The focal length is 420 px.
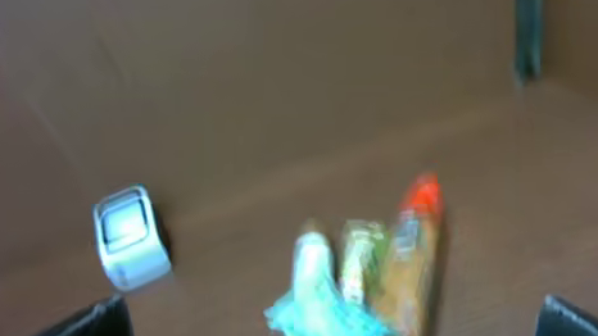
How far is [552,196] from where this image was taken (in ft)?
1.790

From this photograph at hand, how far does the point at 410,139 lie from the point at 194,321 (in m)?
0.474

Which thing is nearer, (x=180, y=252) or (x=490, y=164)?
(x=490, y=164)

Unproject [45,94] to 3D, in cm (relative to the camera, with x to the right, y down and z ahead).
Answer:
(-38.3, -11.2, 66.0)

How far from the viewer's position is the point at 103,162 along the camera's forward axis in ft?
2.407

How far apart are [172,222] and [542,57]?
2.515 feet

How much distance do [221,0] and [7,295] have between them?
0.631m

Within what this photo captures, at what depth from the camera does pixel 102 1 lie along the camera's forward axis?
60.1cm

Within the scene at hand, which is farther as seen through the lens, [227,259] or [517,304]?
[227,259]

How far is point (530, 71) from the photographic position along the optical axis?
0.767 meters

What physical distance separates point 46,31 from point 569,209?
759mm

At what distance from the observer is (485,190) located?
59.5 cm

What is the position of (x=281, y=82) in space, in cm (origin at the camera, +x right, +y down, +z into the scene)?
(-2.7, -14.3, 70.3)

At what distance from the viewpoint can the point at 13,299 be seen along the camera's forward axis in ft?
2.457

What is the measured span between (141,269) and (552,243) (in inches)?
22.85

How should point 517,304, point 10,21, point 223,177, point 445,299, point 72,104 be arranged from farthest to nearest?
1. point 223,177
2. point 72,104
3. point 10,21
4. point 445,299
5. point 517,304

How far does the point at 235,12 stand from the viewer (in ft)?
2.080

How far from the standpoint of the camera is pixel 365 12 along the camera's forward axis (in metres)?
0.661

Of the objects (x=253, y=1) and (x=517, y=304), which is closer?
(x=517, y=304)

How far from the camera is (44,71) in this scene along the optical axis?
2.103 ft

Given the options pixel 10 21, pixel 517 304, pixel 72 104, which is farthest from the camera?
pixel 72 104

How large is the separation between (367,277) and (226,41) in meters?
0.415

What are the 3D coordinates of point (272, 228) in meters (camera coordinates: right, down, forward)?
(-0.041, 0.099, 0.680)
